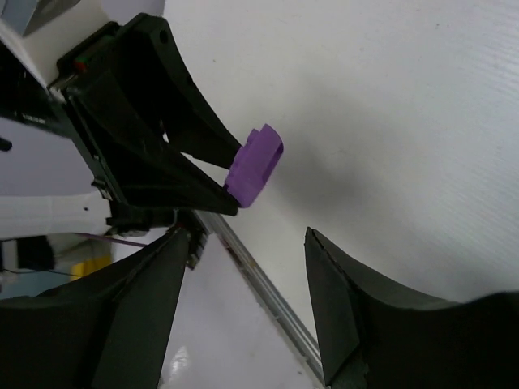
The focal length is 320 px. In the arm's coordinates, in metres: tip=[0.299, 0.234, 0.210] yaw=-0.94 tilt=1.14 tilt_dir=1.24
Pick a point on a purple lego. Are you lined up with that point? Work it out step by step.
Purple lego: at (256, 160)
Spot straight below the gripper: (428, 214)
Offset right in the image: about -0.024 m
Offset up in the image: about 0.037 m
Image right, in the arm's axes = (cos(yaw), sin(yaw)) = (cos(-0.94), sin(-0.94)) = (0.590, -0.808)
Image up, in the arm's axes = (-sin(yaw), cos(yaw)) = (0.808, 0.590)
Move = offset right * image right + offset up * image up = -0.024 * (0.590, -0.808) + 0.037 * (0.808, 0.590) = (0.016, 0.041) m
Goal = tip + move = (0.299, 0.234) + (0.016, 0.041) = (0.315, 0.275) m
Length of the move = sqrt(0.016^2 + 0.041^2) = 0.044 m
Lined up (within 0.02 m)? 0.044 >= 0.02, so no
